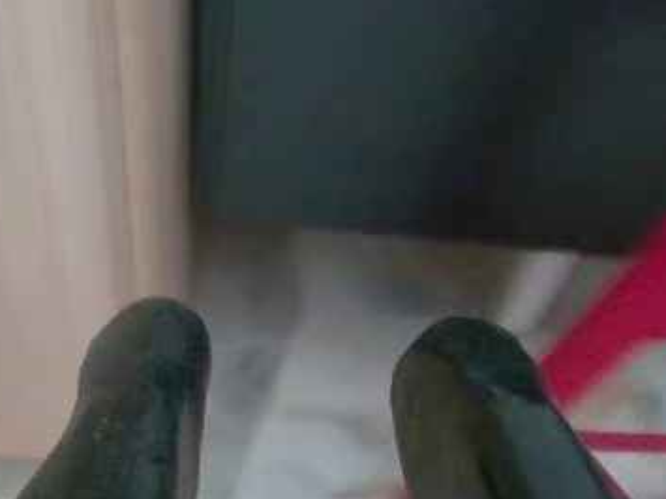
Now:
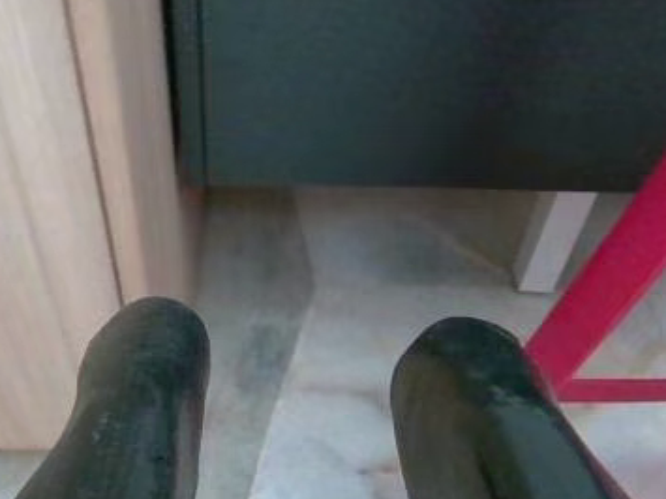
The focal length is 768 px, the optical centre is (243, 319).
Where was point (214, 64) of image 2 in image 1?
[230, 114]
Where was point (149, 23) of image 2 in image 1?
[175, 82]
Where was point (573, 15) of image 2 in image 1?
[568, 98]
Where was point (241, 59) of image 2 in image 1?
[256, 111]
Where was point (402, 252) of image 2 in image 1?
[389, 283]
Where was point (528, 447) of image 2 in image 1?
on the gripper
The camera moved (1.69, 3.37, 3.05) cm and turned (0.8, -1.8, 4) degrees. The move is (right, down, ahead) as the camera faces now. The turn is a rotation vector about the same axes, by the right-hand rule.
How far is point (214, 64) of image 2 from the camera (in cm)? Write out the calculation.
In image 1: (230, 114)
Lens distortion: small
With the camera's turn undone = (230, 114) rotated by (-0.8, 1.8, -4) degrees = (240, 126)
Shift in y = 126 − 64 = 62 px
Pixels from centre = 126 − 319 = -193 px
Depth = (focal length × move down − pixels from centre × move ahead) / shift = (768 × 3.37 − (-193) × 3.05) / 62 = (2588.16 − (-588.65)) / 62 = 3176.81 / 62 = 51.2 cm
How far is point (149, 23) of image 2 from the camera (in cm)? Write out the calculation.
In image 1: (175, 82)
Lens distortion: small
With the camera's turn undone = (175, 82) rotated by (-0.8, 1.8, -4) degrees = (184, 99)
Shift in y = 99 − 23 = 76 px
Pixels from centre = 99 − 319 = -220 px
Depth = (focal length × move down − pixels from centre × move ahead) / shift = (768 × 3.37 − (-220) × 3.05) / 76 = (2588.16 − (-671)) / 76 = 3259.16 / 76 = 42.9 cm
